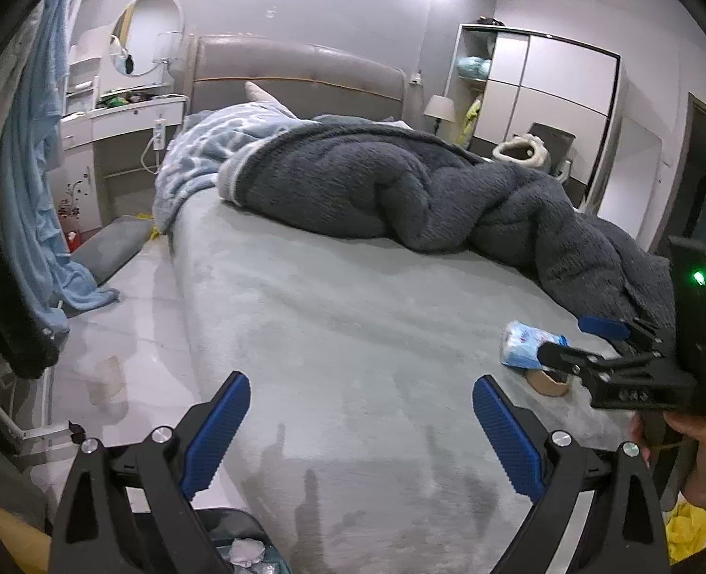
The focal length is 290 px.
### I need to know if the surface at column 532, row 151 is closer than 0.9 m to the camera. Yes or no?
No.

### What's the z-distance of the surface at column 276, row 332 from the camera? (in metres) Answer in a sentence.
As far as I can tell, the surface at column 276, row 332 is 0.25 m from the camera.

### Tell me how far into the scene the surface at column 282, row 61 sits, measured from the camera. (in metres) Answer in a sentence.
From where the picture was taken, the surface at column 282, row 61 is about 1.24 m away.

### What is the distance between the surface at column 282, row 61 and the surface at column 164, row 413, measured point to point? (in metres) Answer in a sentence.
The real-world distance between the surface at column 282, row 61 and the surface at column 164, row 413 is approximately 1.72 m.

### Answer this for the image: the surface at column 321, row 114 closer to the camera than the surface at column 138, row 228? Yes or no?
No.

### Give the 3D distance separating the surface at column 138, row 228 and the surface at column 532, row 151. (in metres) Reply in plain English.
Straight-line distance, the surface at column 138, row 228 to the surface at column 532, row 151: 2.30 m.

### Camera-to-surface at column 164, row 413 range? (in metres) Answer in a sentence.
The surface at column 164, row 413 sits 0.53 m from the camera.

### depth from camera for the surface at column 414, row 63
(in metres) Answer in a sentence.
In this image, the depth of the surface at column 414, row 63 is roughly 1.79 m.

